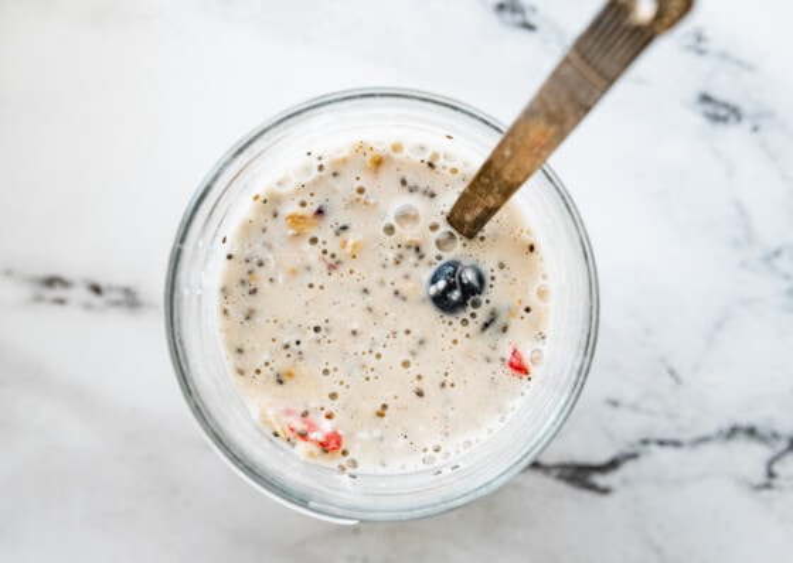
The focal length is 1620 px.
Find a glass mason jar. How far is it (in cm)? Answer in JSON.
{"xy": [221, 386], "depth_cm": 35.0}
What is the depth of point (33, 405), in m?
0.371
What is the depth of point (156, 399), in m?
0.368
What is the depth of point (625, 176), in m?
0.372
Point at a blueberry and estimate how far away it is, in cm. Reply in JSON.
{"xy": [455, 285], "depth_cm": 34.4}
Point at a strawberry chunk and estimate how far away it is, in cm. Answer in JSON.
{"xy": [316, 434], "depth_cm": 35.1}
